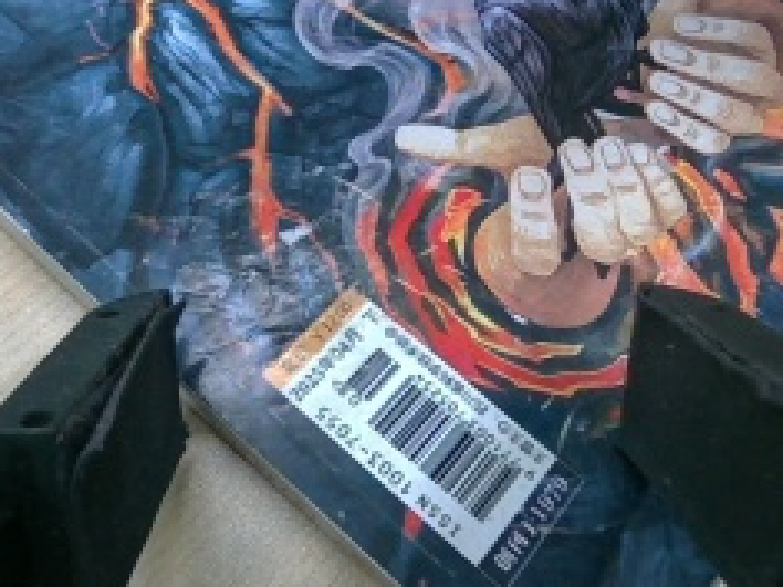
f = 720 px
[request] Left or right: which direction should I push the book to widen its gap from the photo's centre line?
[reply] left
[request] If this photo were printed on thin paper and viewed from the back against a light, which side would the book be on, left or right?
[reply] right
